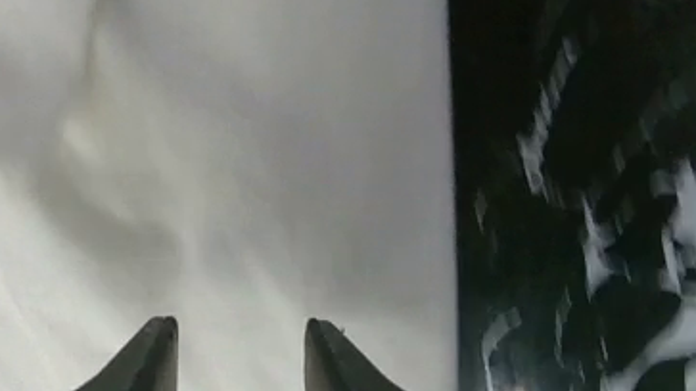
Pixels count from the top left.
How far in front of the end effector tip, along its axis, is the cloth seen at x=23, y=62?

1.5 in.

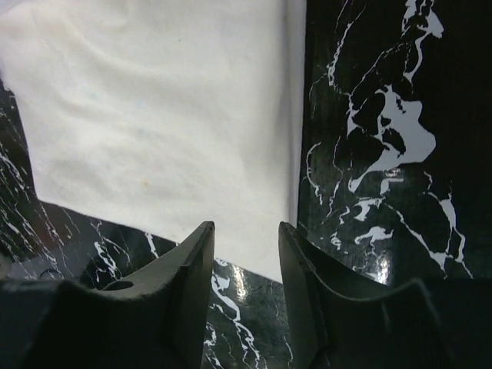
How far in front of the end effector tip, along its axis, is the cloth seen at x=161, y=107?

2.8 in.

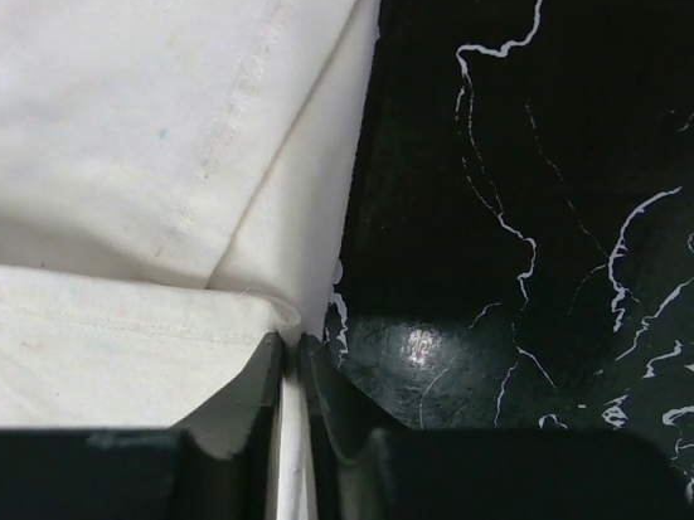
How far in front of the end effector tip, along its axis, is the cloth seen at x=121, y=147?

1.8 in.

